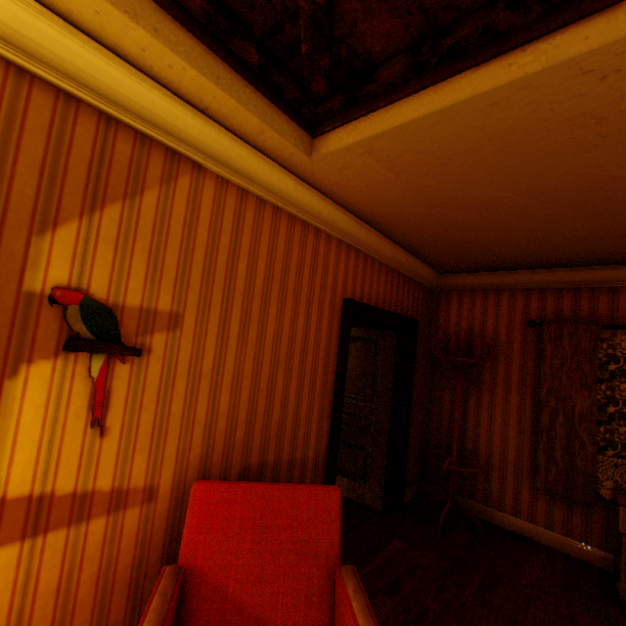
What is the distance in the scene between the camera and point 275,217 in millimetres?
2332

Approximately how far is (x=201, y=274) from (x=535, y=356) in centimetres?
403

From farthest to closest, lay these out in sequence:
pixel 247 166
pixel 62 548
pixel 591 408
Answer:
1. pixel 591 408
2. pixel 247 166
3. pixel 62 548

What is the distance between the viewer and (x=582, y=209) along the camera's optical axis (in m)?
2.36

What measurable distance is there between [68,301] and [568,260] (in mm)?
4505

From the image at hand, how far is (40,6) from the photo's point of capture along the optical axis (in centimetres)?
122

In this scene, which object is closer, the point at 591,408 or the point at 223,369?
the point at 223,369

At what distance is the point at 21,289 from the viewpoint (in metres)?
1.29

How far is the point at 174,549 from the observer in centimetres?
182

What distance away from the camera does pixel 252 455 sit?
223 cm

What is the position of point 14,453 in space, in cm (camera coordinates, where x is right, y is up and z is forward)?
(-123, -58, 129)

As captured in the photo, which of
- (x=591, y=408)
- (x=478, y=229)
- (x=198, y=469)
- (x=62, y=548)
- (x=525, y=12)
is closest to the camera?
(x=525, y=12)

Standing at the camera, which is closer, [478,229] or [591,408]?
[478,229]

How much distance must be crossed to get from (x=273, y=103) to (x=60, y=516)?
232 cm

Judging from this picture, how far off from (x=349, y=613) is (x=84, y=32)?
276 centimetres

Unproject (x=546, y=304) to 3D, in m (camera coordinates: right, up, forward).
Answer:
(2.88, 0.10, 3.87)

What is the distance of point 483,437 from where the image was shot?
4105 mm

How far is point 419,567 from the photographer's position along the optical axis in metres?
2.94

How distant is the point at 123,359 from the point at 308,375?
145 cm

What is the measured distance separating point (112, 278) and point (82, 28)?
1053 millimetres

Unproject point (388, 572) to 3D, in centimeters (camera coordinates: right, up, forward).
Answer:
(69, -235, 283)

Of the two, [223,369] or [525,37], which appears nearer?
[525,37]

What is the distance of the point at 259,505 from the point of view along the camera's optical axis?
1700 mm
